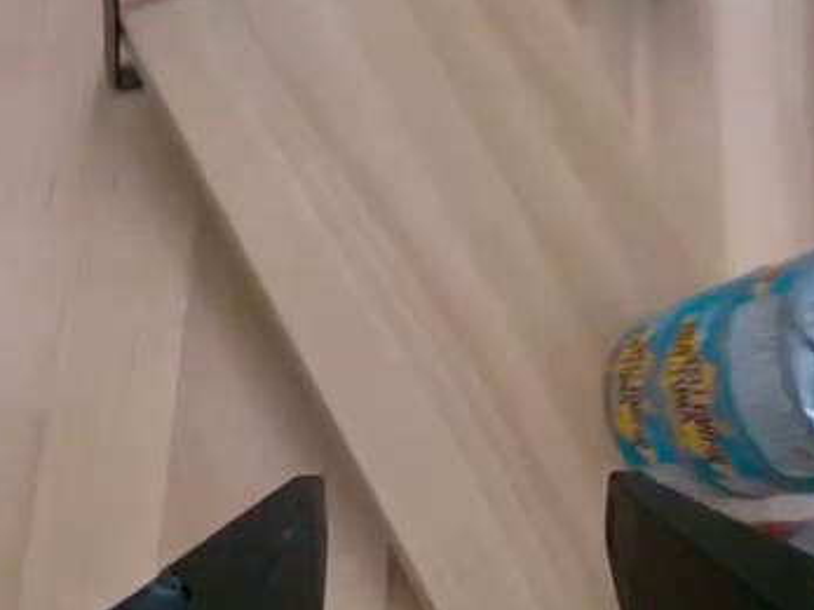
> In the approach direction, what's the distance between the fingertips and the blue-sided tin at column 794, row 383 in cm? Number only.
12.6
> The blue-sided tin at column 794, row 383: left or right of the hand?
right
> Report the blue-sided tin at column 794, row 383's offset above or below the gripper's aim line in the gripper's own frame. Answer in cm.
3.0 down
